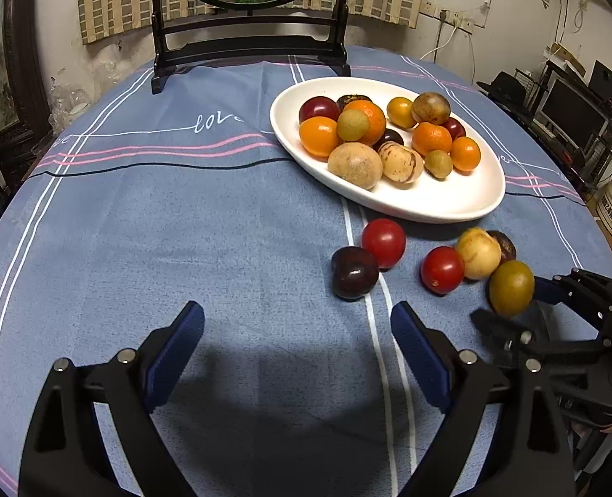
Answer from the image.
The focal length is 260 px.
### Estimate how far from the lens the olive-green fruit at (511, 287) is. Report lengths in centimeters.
13.6cm.

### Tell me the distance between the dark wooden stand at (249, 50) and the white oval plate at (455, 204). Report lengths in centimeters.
43.7cm.

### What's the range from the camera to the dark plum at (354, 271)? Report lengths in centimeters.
14.3cm.

